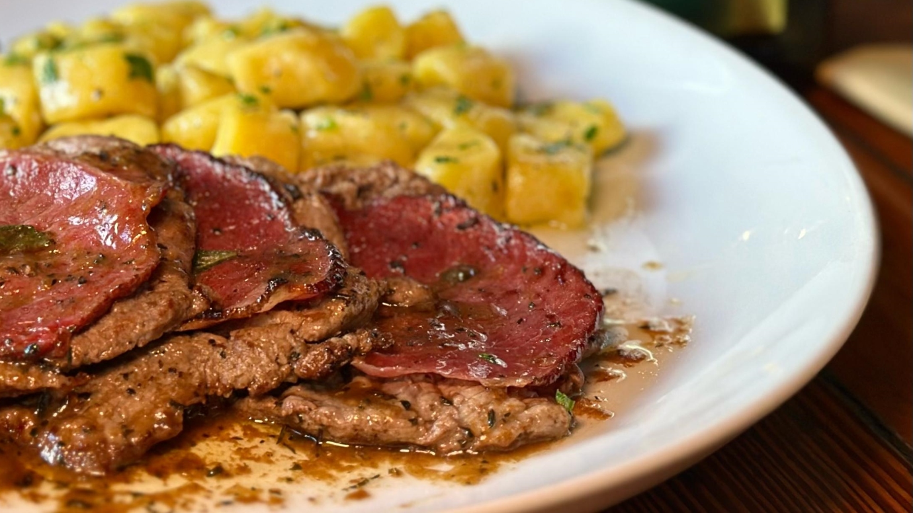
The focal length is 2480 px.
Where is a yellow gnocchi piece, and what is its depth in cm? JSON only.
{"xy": [364, 134], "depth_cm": 56.7}
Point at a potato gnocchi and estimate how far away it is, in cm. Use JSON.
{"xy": [174, 99], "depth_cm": 58.9}
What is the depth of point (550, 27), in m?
0.626
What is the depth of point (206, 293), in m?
0.480
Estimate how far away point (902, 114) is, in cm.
60.7
